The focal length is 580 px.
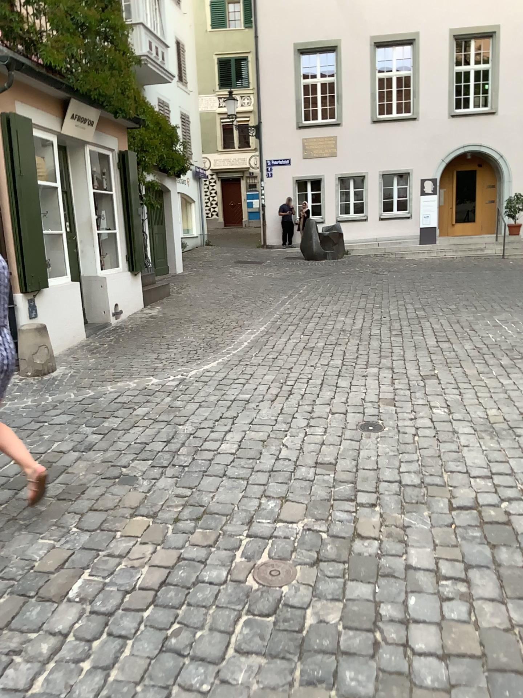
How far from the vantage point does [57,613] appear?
89.7 inches

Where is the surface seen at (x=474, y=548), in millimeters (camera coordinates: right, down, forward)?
(954, 907, 2627)

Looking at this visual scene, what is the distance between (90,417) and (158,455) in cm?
95

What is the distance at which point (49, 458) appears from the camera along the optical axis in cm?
371

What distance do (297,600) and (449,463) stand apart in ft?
5.00

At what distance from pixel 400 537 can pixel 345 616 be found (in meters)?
0.62

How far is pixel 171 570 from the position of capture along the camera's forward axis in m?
2.54

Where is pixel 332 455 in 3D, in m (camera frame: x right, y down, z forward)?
(0.44, 0.68, 3.64)

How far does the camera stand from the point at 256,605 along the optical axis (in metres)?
2.30

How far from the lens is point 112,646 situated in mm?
2104

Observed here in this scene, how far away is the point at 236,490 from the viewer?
3.23 m

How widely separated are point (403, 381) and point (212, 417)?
1703 mm

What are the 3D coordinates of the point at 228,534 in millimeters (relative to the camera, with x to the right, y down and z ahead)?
(-163, 904, 2809)

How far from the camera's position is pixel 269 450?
12.3ft

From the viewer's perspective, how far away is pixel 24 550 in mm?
2709

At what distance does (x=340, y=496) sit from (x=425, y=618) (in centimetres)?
99

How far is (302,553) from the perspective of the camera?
2639mm
